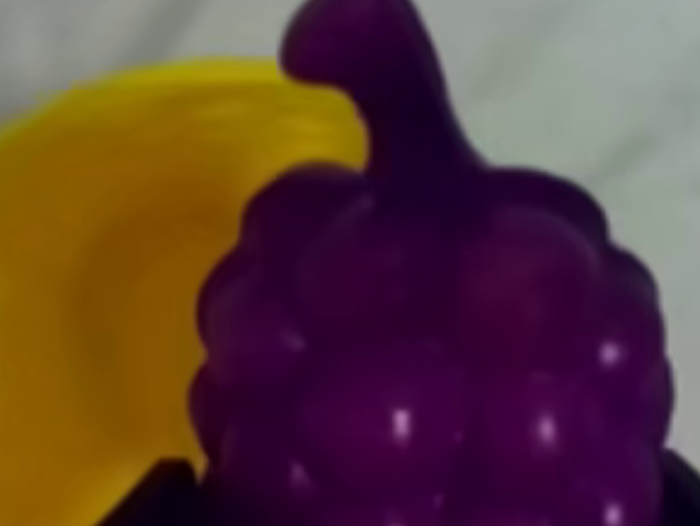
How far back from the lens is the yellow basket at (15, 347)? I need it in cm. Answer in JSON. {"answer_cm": 32.1}
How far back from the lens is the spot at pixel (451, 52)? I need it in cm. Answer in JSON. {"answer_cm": 36.4}
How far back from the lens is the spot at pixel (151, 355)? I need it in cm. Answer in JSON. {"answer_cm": 36.1}
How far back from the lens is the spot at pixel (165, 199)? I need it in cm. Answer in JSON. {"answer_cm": 33.8}
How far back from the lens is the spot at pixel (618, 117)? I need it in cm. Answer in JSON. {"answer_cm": 35.7}
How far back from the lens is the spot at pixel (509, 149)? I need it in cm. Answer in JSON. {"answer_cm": 36.1}
